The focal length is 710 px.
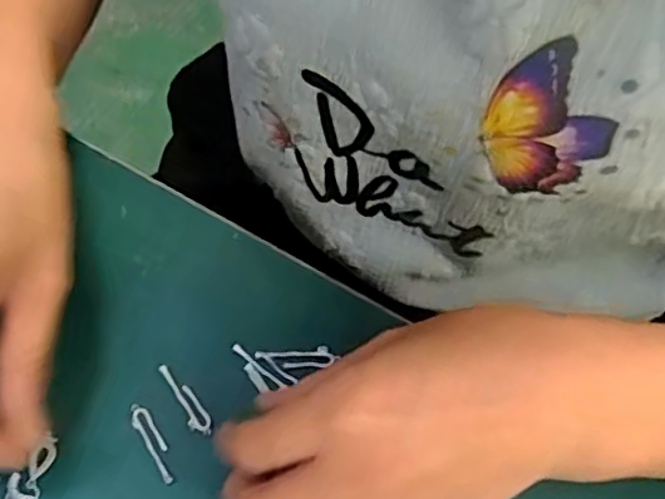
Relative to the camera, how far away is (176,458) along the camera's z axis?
264 mm

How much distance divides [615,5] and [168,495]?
0.22 metres

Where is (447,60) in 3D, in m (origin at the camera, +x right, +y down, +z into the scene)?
(0.033, -0.055, 0.219)

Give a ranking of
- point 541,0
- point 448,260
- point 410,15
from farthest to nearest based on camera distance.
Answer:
point 448,260, point 410,15, point 541,0

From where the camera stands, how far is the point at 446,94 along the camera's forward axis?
0.737 feet

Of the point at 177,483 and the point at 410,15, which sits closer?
the point at 410,15

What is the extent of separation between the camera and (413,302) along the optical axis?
36.0 centimetres

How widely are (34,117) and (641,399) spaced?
21.7cm

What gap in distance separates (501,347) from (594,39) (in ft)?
0.29

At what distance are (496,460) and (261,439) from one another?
2.87 inches

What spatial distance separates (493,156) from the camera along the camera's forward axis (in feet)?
0.76

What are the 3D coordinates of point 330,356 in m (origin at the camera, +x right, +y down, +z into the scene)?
(-0.001, 0.045, 0.285)

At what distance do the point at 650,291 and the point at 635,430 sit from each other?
17.6 cm

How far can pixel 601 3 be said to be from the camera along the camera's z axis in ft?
0.64

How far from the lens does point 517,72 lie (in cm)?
20.9

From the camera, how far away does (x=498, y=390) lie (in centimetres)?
21.1

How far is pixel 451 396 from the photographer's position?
21.0 centimetres

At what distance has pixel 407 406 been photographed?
0.681 ft

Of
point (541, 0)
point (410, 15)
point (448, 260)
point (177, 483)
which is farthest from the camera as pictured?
point (448, 260)

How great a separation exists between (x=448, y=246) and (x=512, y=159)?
0.281ft

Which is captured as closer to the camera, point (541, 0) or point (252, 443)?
point (541, 0)

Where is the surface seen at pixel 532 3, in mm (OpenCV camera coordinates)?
(52, -64, 200)

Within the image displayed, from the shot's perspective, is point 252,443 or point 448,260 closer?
point 252,443
